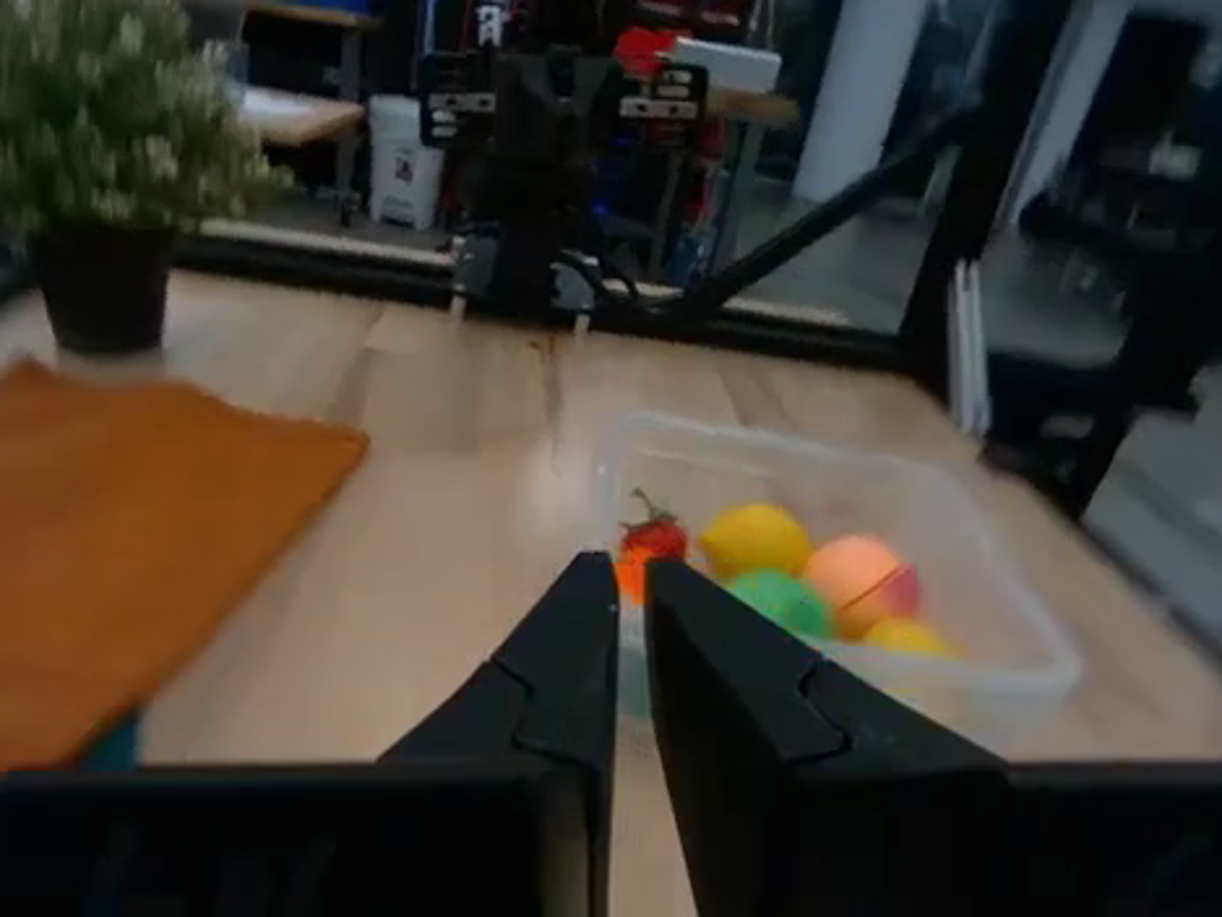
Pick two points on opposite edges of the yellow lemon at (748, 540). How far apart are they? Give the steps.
Real size ≈ 4.7 cm
Endpoints: (702, 545), (806, 536)
Size in the image = √((806 − 702)² + (545 − 536)²) = 104 px
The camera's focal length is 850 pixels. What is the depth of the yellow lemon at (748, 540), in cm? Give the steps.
Depth = focal length × real size / size in the image = 850 × 4.7 / 104 = 38.4 cm
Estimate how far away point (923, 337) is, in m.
0.767
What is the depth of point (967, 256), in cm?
74.2
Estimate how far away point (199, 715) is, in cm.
29.3
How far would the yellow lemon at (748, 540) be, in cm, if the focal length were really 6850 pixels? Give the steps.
Depth = focal length × real size / size in the image = 6850 × 4.7 / 104 = 309.6 cm
